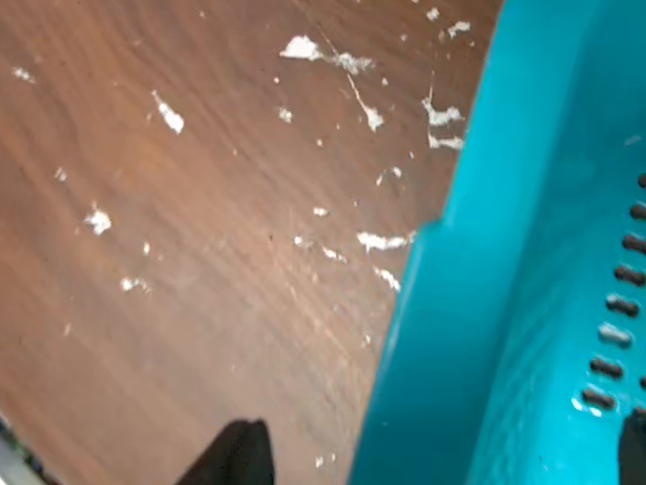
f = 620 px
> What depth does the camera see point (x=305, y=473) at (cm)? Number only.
21.3
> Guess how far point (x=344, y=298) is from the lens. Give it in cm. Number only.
20.1
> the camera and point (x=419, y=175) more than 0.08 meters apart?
Yes
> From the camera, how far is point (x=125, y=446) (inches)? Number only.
9.0
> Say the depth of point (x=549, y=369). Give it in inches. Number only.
6.9
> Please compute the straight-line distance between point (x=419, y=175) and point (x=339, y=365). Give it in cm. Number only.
6.1
